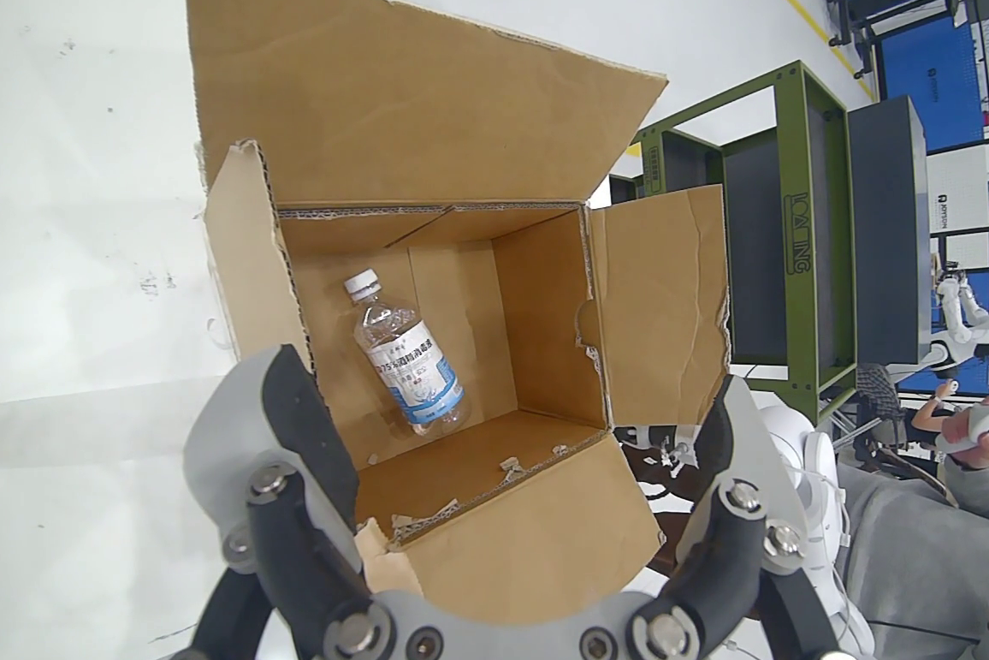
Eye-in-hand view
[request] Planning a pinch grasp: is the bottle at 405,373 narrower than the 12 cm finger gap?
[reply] Yes
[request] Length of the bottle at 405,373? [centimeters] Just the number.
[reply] 14
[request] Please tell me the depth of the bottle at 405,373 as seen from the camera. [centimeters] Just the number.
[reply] 34
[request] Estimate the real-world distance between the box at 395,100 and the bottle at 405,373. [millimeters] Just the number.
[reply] 198
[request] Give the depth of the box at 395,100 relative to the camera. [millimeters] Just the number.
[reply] 210
